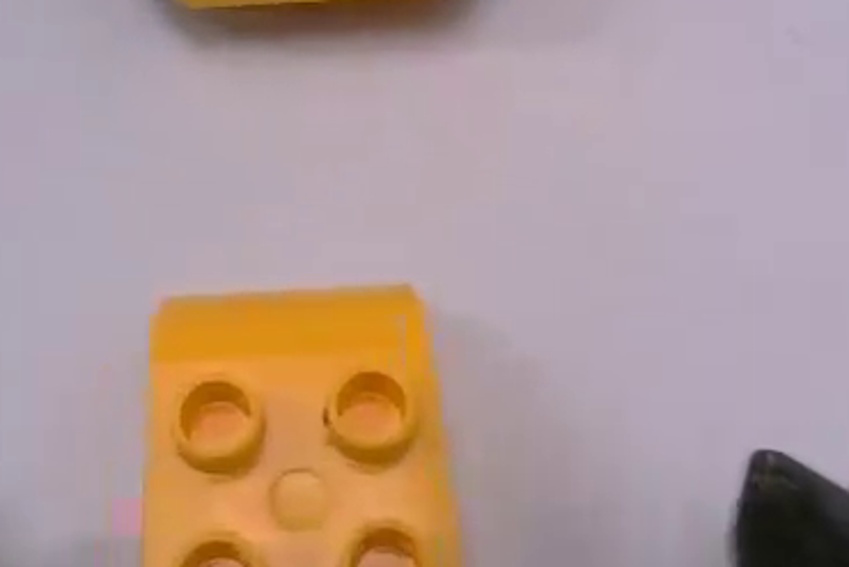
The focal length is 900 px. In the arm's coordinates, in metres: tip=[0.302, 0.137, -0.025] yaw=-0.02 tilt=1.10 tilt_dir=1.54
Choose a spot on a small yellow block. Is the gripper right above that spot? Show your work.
Small yellow block: at (299, 538)
Spot straight below the gripper: (342, 508)
Gap right in the image ≈ -0.005 m
Gap up in the image ≈ -0.005 m
Image right, in the arm's axes = (cos(yaw), sin(yaw)) = (cos(-0.02), sin(-0.02)) = (1.000, -0.020)
Image up, in the arm's axes = (-sin(yaw), cos(yaw)) = (0.020, 1.000)
Move = gap right × image right + gap up × image up = -0.005 × (1.000, -0.020) + (-0.005) × (0.020, 1.000) = (-0.005, -0.005) m
Goal = tip + move = (0.302, 0.137) + (-0.005, -0.005) = (0.297, 0.132) m
Length of the move = √((-0.005)² + (-0.005)²) = 0.007 m
Lined up (within 0.02 m)? 0.007 < 0.02, so yes
